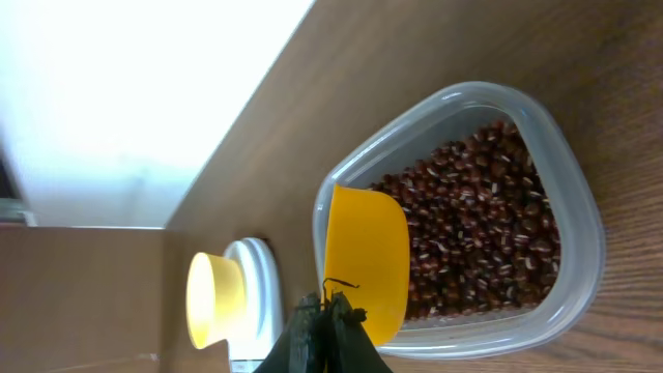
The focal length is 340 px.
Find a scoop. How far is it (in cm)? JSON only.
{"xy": [367, 253], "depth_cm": 12.2}
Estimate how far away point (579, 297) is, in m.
0.112
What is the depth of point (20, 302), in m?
0.926
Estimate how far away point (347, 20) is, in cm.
37.4
